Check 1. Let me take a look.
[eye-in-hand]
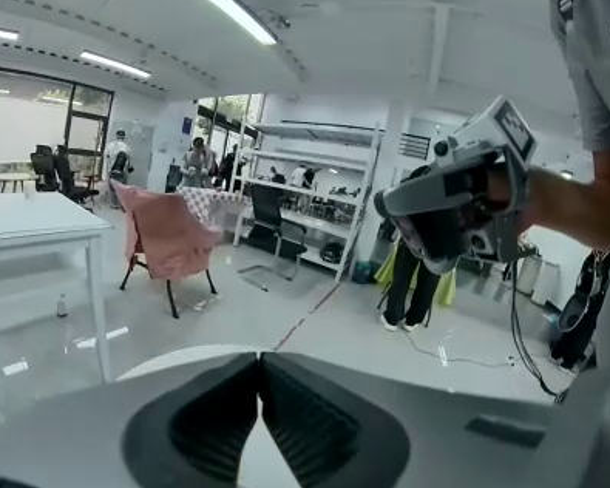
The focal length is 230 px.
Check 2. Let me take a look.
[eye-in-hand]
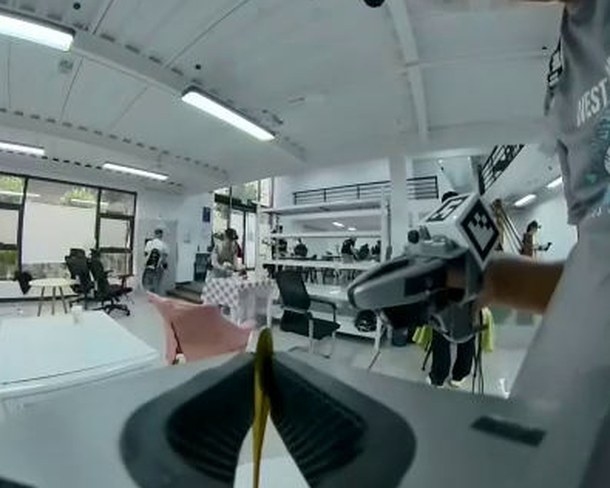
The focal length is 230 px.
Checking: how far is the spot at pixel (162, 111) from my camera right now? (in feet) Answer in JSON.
{"answer_ft": 7.4}
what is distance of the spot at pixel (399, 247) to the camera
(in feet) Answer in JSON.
{"answer_ft": 10.5}
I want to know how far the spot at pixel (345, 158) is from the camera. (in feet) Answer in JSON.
{"answer_ft": 11.9}
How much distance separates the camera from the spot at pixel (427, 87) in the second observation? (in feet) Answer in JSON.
{"answer_ft": 6.8}
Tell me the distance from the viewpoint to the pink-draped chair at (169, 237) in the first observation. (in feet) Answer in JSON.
{"answer_ft": 4.0}
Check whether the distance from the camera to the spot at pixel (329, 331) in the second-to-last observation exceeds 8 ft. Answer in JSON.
{"answer": false}
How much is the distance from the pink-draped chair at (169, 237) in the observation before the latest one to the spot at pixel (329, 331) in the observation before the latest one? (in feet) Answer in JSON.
{"answer_ft": 4.5}
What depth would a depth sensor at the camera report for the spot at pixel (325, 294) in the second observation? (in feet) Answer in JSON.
{"answer_ft": 10.3}
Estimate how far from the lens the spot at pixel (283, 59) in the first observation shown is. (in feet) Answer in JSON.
{"answer_ft": 8.7}
